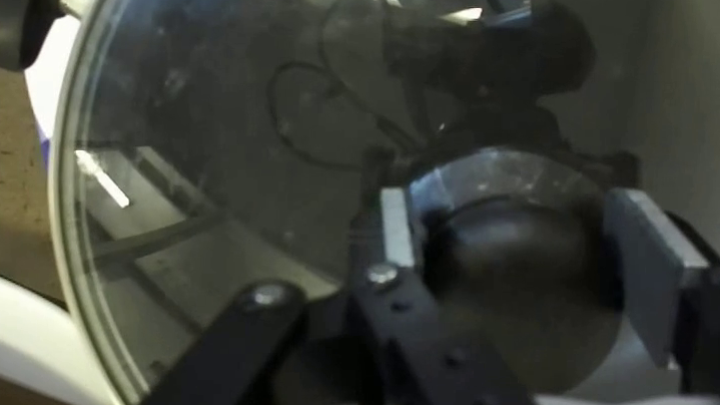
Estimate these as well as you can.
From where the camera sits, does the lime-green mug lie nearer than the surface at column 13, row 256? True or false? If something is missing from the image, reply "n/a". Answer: n/a
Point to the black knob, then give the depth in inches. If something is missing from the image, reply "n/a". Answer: column 518, row 259, 6in
